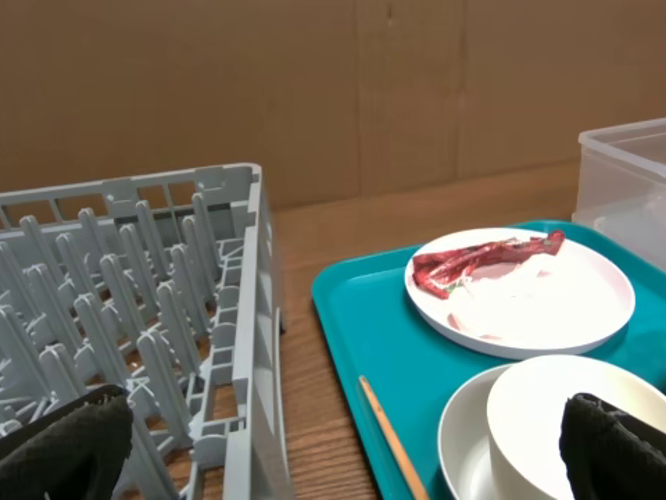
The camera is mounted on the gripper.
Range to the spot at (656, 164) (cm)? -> 37.6 centimeters.
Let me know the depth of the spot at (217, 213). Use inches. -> 19.2 inches.
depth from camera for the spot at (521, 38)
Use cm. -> 57.8 centimeters.
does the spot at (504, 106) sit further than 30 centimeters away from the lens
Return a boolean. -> True
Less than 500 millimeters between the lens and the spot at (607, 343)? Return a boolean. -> True
